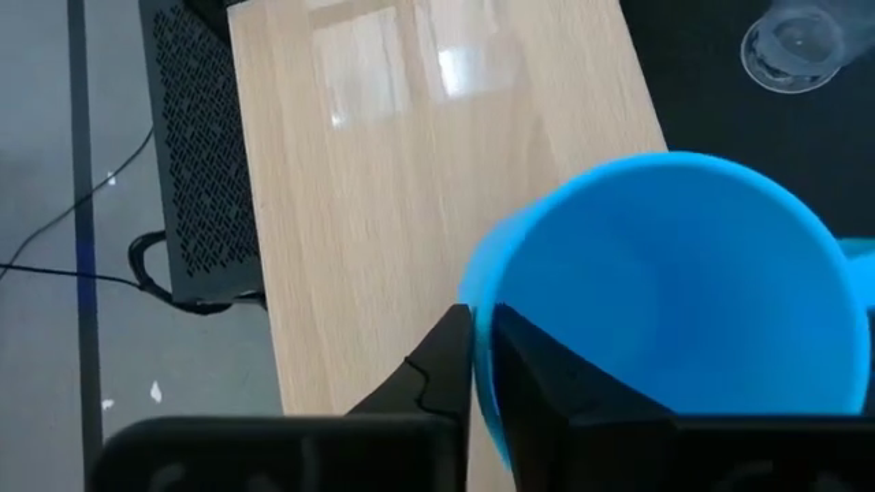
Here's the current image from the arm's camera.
> Verify: TCP axis passes within 3 cm of the light blue mug.
Nope
> What's the forward offset of the light blue mug from the fingertips along the tool axis? No need to be exact.
3 cm
